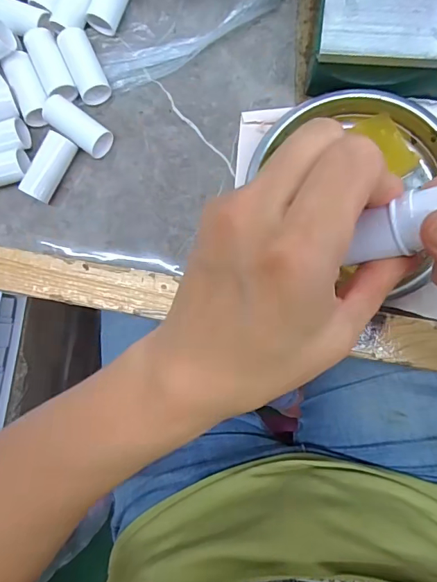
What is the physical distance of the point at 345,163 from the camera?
13.3 centimetres

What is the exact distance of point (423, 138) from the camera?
0.267 meters

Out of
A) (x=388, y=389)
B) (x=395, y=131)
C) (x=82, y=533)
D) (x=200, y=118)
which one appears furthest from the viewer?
(x=82, y=533)

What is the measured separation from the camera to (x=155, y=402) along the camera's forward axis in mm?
169

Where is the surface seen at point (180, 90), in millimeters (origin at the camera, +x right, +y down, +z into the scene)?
(-27, -140, 296)

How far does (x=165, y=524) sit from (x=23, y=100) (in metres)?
0.341

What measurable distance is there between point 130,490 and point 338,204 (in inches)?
14.52

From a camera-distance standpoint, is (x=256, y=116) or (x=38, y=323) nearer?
(x=256, y=116)

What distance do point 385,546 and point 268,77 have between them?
32.3 cm

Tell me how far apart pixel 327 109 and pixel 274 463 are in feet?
0.910

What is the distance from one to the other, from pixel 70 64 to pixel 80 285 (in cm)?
15.4

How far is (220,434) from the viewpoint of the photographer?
1.371ft

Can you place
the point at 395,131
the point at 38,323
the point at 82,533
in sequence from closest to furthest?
the point at 395,131, the point at 38,323, the point at 82,533

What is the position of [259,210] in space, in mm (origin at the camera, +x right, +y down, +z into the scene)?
(14, -27, 141)

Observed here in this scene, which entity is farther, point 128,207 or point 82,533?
point 82,533

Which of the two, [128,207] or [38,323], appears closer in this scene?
[128,207]

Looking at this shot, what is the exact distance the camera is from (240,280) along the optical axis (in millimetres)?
141

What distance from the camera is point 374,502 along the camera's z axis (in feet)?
1.012

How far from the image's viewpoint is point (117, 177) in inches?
11.68

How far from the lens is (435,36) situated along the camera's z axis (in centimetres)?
23.3

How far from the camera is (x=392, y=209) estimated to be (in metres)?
0.163

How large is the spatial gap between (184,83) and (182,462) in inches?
12.77

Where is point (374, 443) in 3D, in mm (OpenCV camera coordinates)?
(134, 132, 366)
